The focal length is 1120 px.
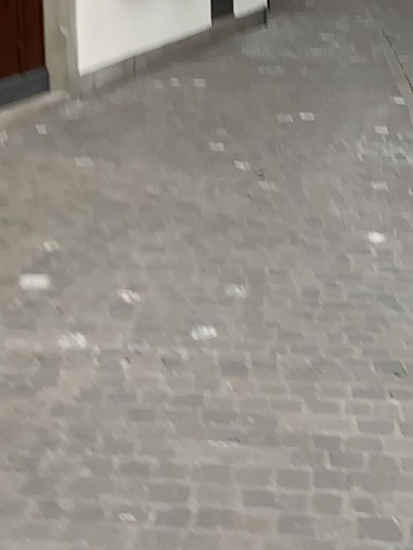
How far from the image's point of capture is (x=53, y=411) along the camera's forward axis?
3.38m

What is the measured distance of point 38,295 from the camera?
14.1ft

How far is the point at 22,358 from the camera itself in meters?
3.74

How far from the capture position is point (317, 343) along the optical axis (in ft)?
12.8
